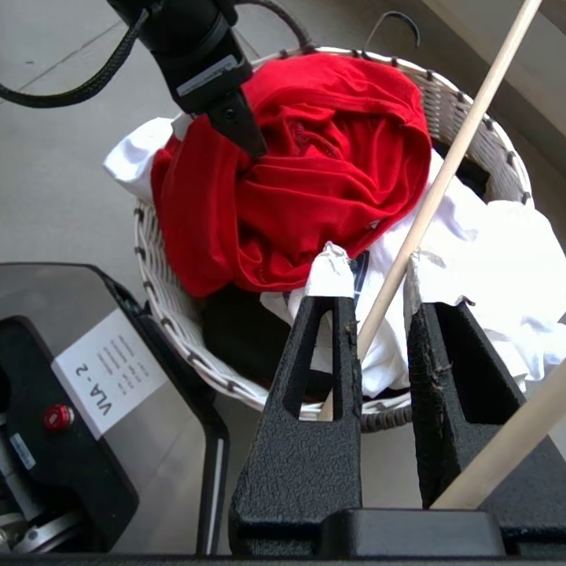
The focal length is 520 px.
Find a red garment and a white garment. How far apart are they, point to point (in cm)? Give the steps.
Red garment: at (251, 215), depth ≈ 39.7 cm
White garment: at (488, 244), depth ≈ 39.3 cm
Gap in the image plane ≈ 18.3 cm
Depth gap = 39.7 − 39.3 = 0.4 cm
Distance = √(gap in the image plane² + depth gap²) = √(18.3² + 0.4²) = 18.3 cm
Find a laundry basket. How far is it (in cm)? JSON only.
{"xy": [446, 103], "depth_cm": 49.0}
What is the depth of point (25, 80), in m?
0.97
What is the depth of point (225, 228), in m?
0.40
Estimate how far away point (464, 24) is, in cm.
77.5
